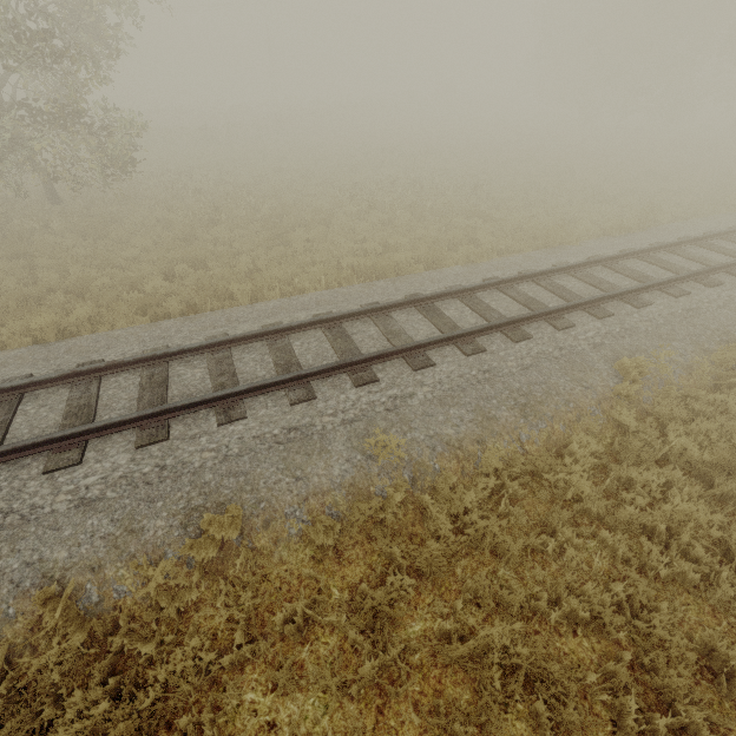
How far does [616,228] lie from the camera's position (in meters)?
12.2

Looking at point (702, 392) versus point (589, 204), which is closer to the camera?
point (702, 392)

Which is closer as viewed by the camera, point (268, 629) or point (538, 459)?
point (268, 629)

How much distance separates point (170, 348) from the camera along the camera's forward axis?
6.73 m

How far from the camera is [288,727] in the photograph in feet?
11.5

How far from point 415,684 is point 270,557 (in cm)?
204

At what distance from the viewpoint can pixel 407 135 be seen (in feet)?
105

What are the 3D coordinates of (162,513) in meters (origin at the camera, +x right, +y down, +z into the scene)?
(-2.52, 1.78, 4.63)

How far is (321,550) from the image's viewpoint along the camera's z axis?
462cm

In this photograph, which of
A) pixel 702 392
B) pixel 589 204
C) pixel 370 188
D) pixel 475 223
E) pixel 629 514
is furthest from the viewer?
pixel 370 188

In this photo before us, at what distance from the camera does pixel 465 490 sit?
499cm

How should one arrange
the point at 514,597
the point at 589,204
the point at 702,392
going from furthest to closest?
the point at 589,204 → the point at 702,392 → the point at 514,597

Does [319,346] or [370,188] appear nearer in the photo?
[319,346]

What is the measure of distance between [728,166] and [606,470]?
2647 cm

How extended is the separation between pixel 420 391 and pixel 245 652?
160 inches

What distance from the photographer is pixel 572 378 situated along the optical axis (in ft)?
21.5

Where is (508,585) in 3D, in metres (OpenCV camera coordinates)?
(1.61, 2.49, 4.30)

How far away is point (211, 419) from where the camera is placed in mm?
5663

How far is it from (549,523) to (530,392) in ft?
7.20

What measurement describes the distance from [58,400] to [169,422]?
6.71 ft

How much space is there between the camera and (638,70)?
1203 inches

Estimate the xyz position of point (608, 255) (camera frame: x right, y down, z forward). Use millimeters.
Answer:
(6306, -2962, 9871)

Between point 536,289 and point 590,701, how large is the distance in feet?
24.7
